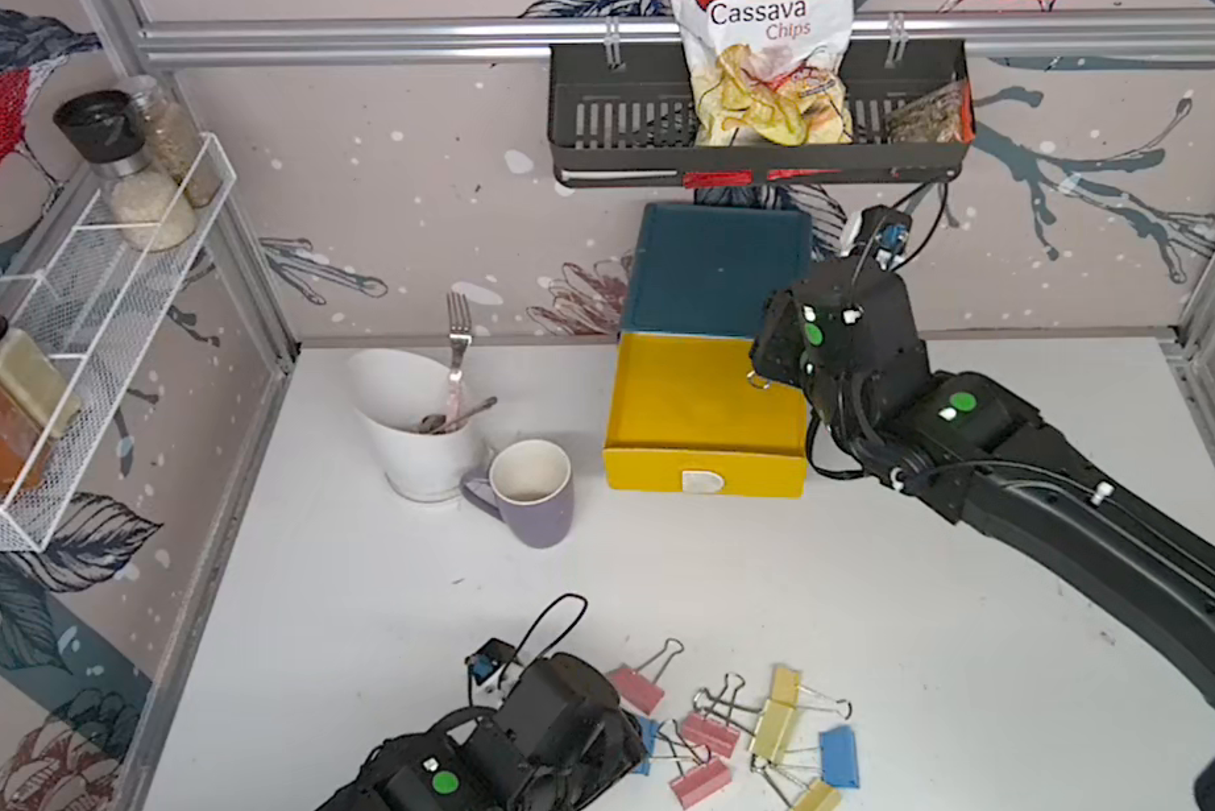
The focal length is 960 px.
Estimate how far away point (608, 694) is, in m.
0.65
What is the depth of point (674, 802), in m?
0.86
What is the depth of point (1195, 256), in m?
1.21
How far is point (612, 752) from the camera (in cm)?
63.3
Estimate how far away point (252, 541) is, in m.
1.06
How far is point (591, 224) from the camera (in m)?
1.18
